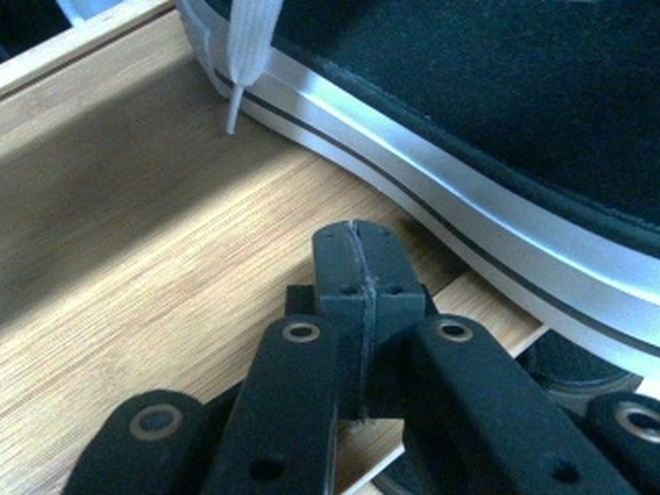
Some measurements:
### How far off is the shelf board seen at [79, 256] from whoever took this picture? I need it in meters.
0.137 m

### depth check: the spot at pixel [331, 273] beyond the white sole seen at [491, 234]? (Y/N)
N

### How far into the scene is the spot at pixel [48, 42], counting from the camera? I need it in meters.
0.203 m

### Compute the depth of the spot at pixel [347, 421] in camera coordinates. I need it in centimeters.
8.3 cm

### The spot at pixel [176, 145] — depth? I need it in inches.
6.2 in

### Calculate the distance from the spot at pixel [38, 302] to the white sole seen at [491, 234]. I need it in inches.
5.1 in

